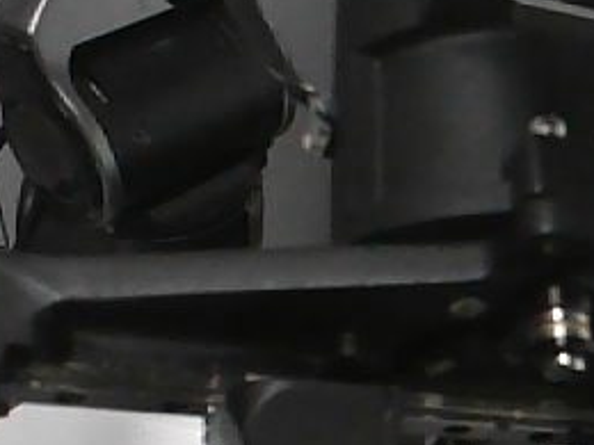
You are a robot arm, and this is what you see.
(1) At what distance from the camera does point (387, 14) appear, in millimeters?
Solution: around 194mm
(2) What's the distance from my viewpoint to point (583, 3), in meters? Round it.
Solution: around 0.14m
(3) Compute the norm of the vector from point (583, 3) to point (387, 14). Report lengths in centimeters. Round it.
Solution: around 6cm
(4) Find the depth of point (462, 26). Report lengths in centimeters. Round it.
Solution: around 19cm
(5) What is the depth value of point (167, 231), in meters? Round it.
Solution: around 0.45m
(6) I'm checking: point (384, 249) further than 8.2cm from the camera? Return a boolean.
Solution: true
